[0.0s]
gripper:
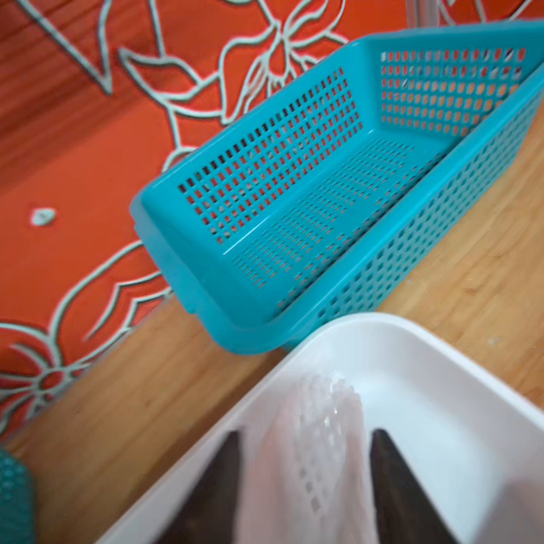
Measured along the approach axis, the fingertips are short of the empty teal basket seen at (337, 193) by 31.5cm.
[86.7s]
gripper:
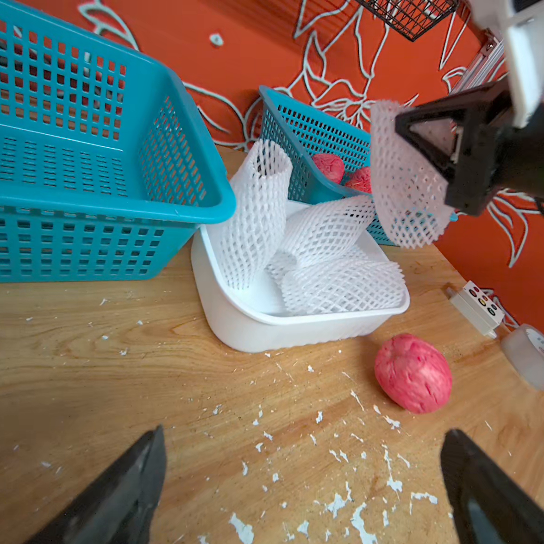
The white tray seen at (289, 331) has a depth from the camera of 27.0cm.
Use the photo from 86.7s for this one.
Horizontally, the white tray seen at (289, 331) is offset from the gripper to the left.
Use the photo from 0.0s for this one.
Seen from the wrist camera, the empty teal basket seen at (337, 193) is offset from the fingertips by 3.8cm to the right.
